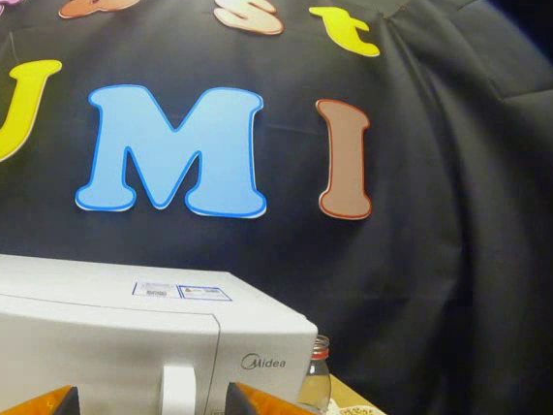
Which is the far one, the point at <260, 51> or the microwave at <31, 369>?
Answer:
the point at <260, 51>
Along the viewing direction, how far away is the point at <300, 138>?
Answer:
25.8 in
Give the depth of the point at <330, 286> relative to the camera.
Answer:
24.9 in
